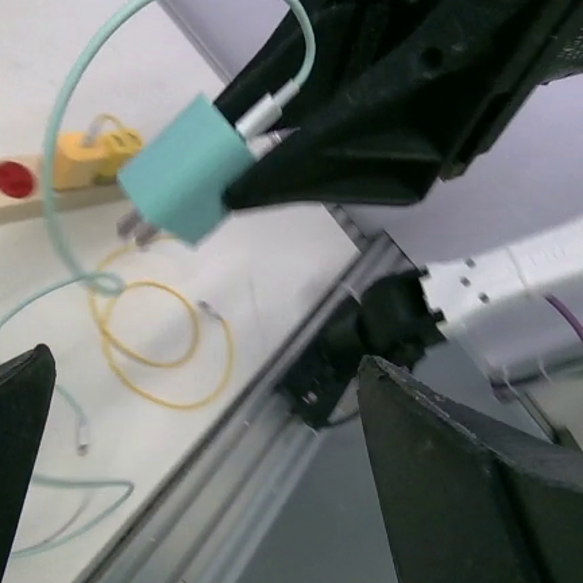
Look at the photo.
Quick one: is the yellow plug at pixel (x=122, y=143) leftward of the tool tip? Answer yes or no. Yes
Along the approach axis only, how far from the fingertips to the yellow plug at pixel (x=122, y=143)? 32.4 cm
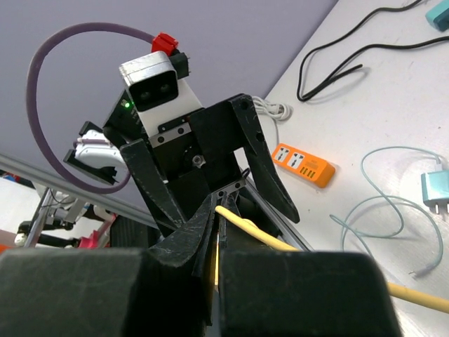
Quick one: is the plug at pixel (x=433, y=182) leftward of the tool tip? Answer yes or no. No
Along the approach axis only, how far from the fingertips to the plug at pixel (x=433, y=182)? 14.3 cm
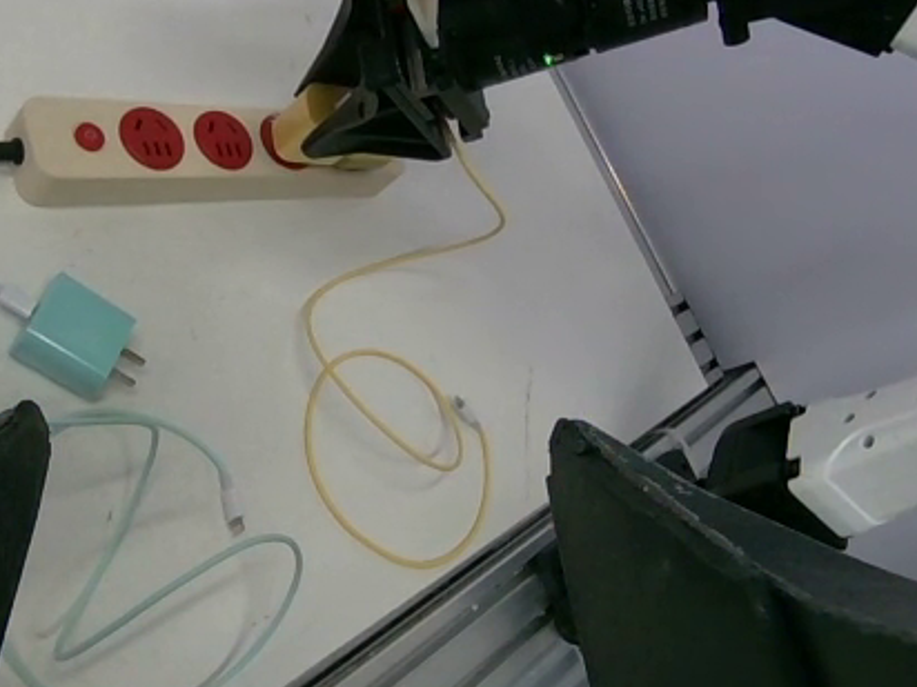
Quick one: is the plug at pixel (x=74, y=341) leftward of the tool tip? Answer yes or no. Yes
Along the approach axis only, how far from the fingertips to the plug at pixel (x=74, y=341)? 16.4 cm
